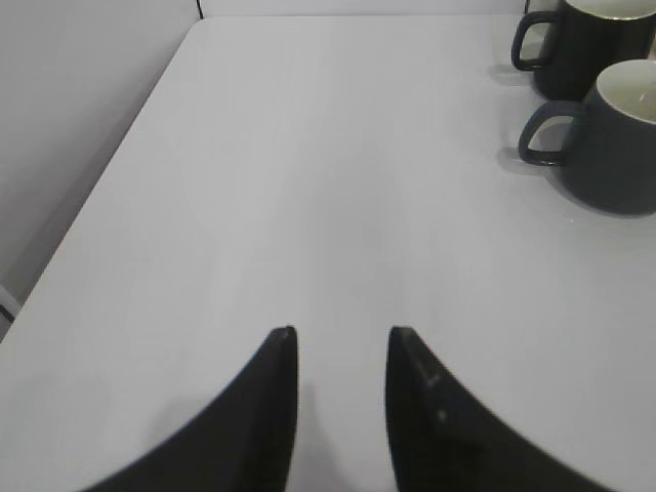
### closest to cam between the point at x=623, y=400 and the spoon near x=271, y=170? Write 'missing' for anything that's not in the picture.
missing

